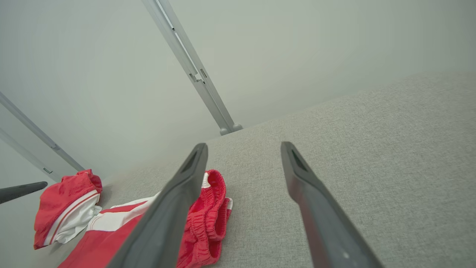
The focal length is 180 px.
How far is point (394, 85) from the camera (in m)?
0.359
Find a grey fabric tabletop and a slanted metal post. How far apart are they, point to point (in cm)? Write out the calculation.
Grey fabric tabletop: pixel (371, 149), depth ≈ 25.0 cm
Slanted metal post: pixel (193, 70), depth ≈ 69.7 cm
Difference across the image ≈ 43.9 cm
Depth difference = 69.7 - 25.0 = 44.7 cm
Distance = √(difference across the image² + depth difference²) = √(43.9² + 44.7²) = 62.7 cm
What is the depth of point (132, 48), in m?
0.680
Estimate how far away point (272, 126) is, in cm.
42.3
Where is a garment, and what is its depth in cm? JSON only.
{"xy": [212, 220], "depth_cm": 22.2}
